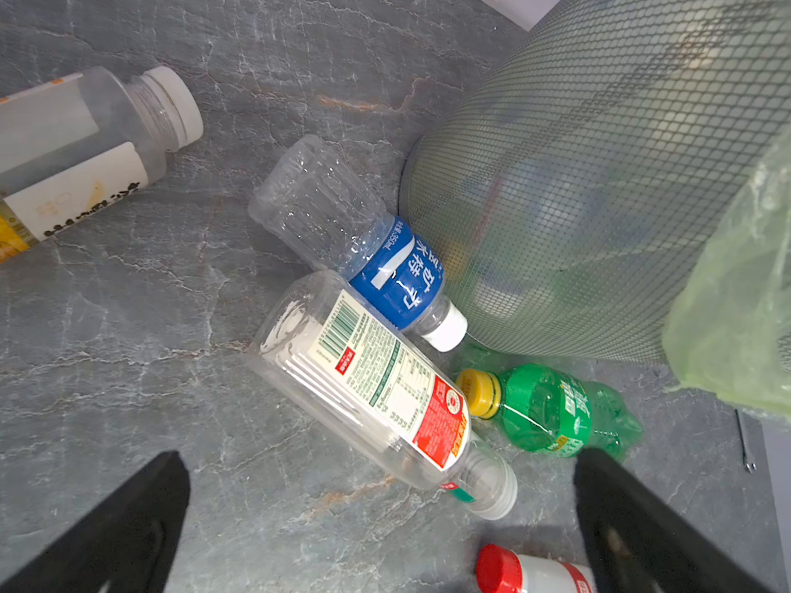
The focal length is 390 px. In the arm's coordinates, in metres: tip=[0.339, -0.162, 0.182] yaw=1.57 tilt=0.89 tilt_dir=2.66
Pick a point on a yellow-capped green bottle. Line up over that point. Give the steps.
Yellow-capped green bottle: at (557, 413)
Spot straight below the gripper: (232, 418)
Offset right in the picture ≈ 0.215 m
Offset up in the picture ≈ -0.003 m
Picture right, in the arm's axes = (cos(yaw), sin(yaw)) = (cos(1.57), sin(1.57)) = (0.001, 1.000)
Picture up, in the arm's axes = (-sin(yaw), cos(yaw)) = (-1.000, 0.001)
Move = offset right · picture right + offset up · picture up = 0.215 · (0.001, 1.000) + (-0.003) · (-1.000, 0.001) = (0.003, 0.215) m
Target = tip + move = (0.339, -0.162) + (0.003, 0.215) = (0.342, 0.053) m
Distance to move = √(0.003² + 0.215²) = 0.215 m
Lined up to begin with (within 0.02 m)? 0.215 ≥ 0.02, so no
